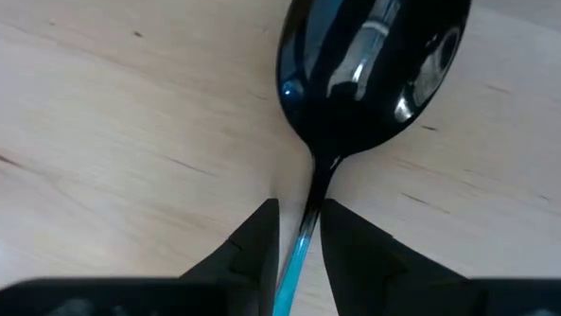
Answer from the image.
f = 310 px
The camera sees point 40,167 at a depth of 0.111 m.
Point 294,274 appears at a camera distance of 0.114 m.
Between the spoon near 371,63 and point 57,140, the one that lies farther from the camera is point 57,140.
From where the picture was taken, point 377,174 is about 0.095 m away.
In this image, the depth of point 110,87 is roughly 0.095 m.
